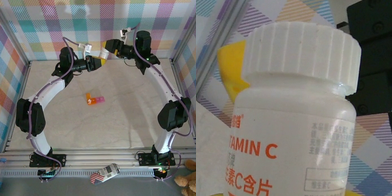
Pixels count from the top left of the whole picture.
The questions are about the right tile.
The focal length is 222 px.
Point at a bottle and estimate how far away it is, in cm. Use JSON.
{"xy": [291, 155], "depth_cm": 6.7}
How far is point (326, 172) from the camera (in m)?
0.070
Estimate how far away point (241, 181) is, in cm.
7.1
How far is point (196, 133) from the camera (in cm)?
61.3
